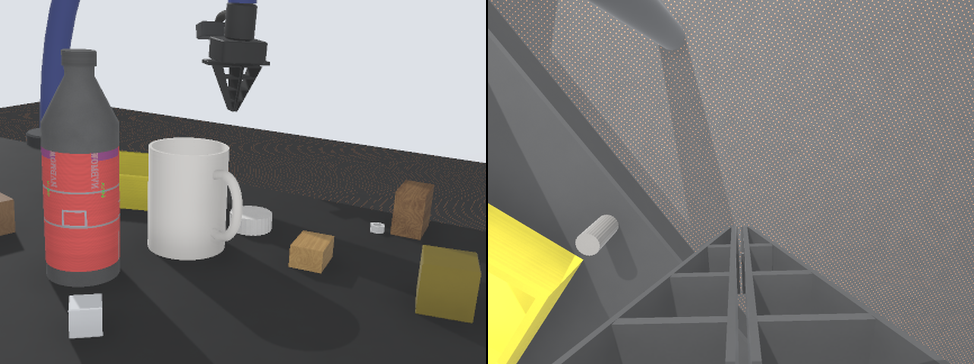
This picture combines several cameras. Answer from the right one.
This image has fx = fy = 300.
Is the fingertip distance to the cap shorter than 6.4cm?
No.
